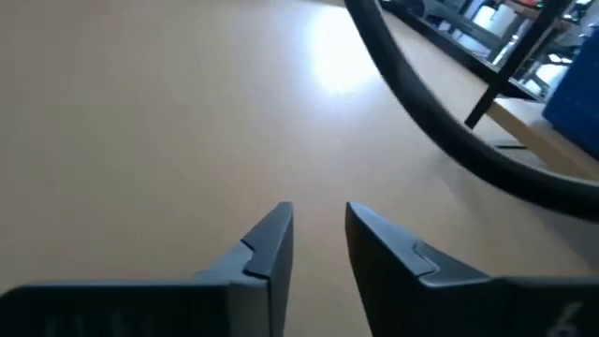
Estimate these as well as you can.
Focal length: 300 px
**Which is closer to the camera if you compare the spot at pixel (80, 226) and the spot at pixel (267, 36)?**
the spot at pixel (80, 226)

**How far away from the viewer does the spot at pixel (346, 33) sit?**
~47.0 cm

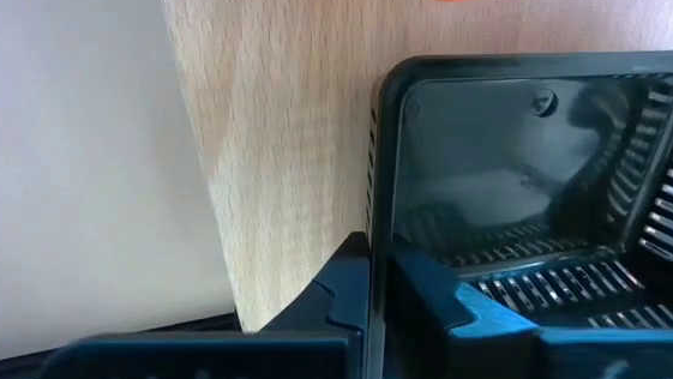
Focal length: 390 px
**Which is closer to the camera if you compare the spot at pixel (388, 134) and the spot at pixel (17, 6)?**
the spot at pixel (388, 134)

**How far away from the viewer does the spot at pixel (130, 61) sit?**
~15.1 cm

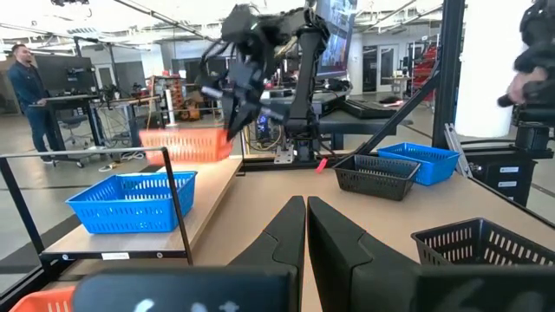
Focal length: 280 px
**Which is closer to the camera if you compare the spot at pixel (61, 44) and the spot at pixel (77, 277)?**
the spot at pixel (77, 277)

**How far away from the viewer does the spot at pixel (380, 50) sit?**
~362.1 cm

